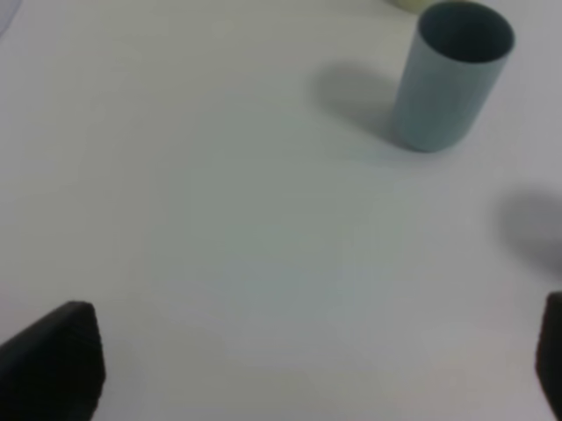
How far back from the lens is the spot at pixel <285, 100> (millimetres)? Approximately 405 millimetres.
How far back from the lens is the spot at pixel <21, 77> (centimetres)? 41.0 centimetres.
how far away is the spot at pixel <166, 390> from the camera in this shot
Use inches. Somewhere near 10.9 inches.
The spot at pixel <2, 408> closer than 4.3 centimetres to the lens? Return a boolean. False
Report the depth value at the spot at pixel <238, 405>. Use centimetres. The depth is 27.5 centimetres.
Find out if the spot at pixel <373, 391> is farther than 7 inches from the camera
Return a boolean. True
